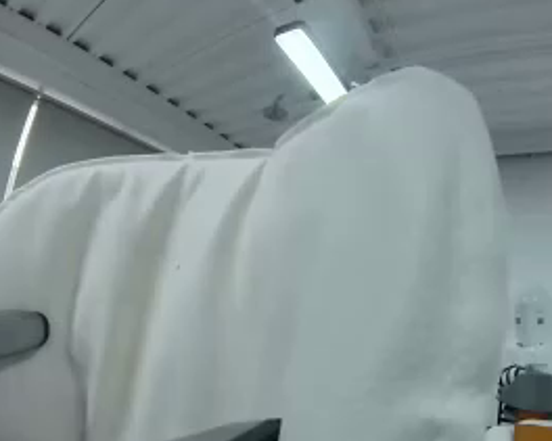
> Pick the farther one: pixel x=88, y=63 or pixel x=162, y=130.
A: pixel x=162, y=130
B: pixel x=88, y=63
A
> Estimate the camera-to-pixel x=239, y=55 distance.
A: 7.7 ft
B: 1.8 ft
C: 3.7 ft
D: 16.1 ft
A
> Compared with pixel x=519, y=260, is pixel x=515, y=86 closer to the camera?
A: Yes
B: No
A
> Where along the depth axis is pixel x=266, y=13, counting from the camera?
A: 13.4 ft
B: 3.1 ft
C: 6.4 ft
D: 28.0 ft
C
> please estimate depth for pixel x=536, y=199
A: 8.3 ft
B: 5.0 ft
A
